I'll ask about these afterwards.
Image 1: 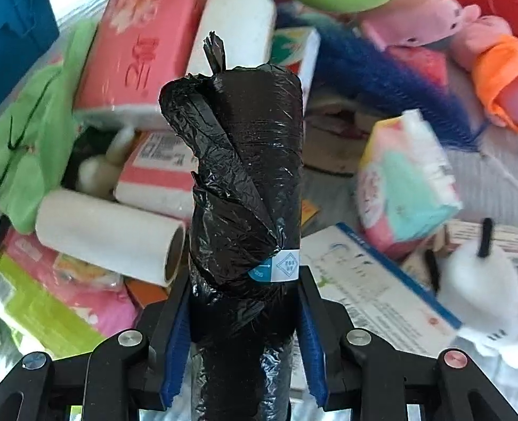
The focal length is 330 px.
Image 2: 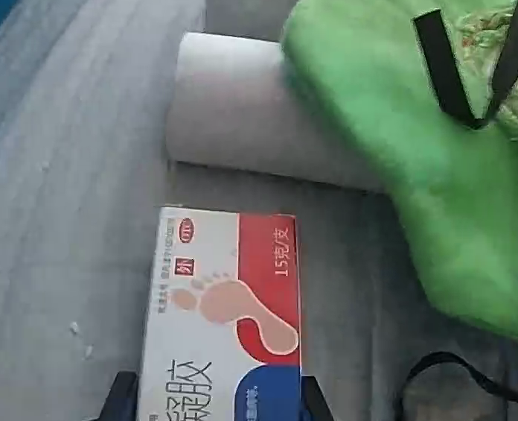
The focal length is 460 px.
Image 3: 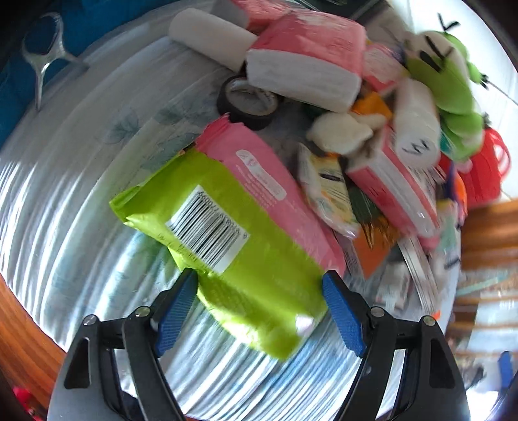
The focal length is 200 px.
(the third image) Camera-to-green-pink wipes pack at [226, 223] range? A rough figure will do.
It's 0.10 metres away.
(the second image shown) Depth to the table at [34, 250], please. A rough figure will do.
Close to 0.13 metres.
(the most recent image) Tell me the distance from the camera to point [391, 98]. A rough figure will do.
0.15 metres from the camera.
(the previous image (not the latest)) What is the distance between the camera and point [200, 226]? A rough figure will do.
Roughly 0.12 metres.
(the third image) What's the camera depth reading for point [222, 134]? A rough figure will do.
It's about 0.11 metres away.
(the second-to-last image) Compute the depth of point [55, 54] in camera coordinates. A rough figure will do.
Point [55, 54] sits about 0.19 metres away.
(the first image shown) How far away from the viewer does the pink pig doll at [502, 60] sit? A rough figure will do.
About 0.26 metres.
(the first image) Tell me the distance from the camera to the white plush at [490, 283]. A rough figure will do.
Approximately 0.17 metres.
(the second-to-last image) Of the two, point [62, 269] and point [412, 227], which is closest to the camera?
It's point [412, 227].
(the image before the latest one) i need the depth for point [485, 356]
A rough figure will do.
0.13 metres or so.
